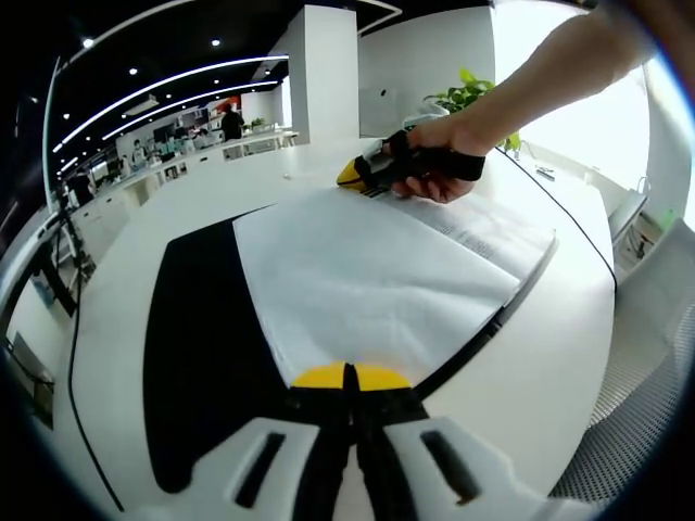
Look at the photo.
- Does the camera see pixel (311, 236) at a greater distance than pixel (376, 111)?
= no
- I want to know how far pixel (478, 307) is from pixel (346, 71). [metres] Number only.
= 3.151
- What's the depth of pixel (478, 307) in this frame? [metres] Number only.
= 0.146
